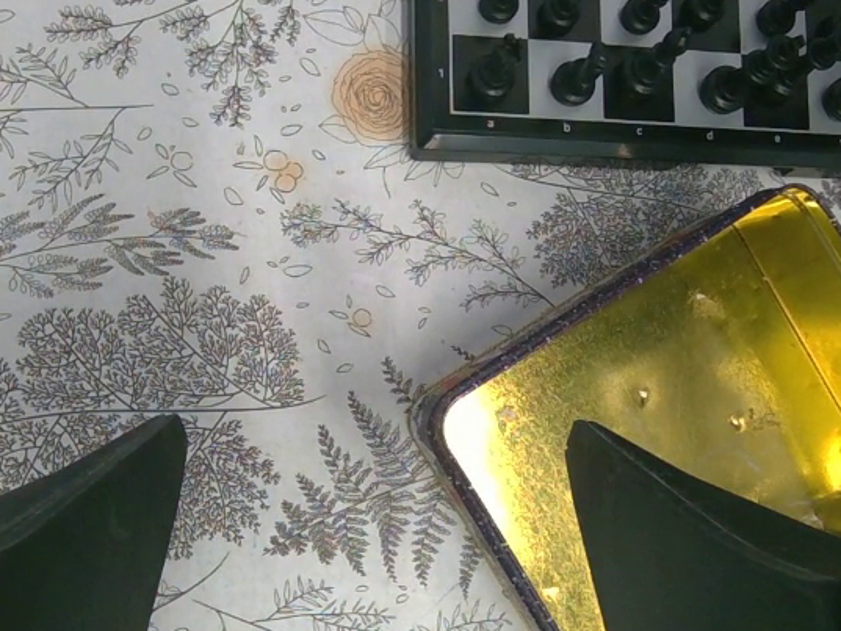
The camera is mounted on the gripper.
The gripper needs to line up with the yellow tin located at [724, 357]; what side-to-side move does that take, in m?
Maybe 0.15 metres to the right.
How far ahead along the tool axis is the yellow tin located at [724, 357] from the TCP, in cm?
10 centimetres in the pointing direction.
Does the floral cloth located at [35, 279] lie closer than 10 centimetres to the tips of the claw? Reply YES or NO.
NO
